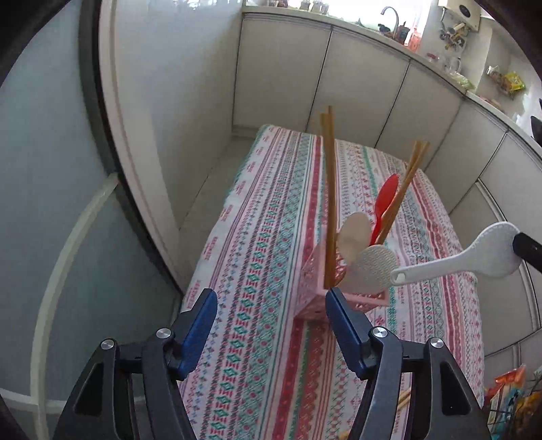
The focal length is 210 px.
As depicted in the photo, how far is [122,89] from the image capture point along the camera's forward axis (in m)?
0.128

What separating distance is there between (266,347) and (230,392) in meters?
0.072

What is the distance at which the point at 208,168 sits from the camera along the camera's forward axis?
2.778ft

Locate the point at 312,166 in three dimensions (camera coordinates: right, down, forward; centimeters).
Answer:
(9.3, -16.6, 46.0)

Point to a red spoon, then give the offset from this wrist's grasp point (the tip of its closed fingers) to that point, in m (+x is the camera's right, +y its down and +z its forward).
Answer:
(386,200), offset (0.108, -0.070, 0.044)

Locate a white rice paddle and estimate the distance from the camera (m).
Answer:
[371,267], 0.170 m

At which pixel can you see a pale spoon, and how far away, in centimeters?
(352, 233), 19.5 centimeters

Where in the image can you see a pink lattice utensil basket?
[311, 294]

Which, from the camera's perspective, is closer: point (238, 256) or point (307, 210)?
point (238, 256)

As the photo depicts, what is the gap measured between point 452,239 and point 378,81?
2.661 ft

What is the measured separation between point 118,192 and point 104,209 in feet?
0.098

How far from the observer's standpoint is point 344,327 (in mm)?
86

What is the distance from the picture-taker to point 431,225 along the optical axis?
418mm

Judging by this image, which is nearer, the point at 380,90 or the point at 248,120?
the point at 380,90

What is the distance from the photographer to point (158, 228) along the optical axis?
0.299 metres

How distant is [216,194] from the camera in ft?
2.647

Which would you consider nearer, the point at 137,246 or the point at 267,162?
the point at 137,246

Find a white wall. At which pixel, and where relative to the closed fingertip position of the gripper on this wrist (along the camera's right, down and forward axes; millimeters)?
(152, 135), offset (-159, -172, 90)

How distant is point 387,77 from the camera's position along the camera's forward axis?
0.663 m

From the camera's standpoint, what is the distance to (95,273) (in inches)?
6.68

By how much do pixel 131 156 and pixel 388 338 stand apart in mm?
278

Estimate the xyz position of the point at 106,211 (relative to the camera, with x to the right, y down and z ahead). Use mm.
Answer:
(-188, -30, 181)
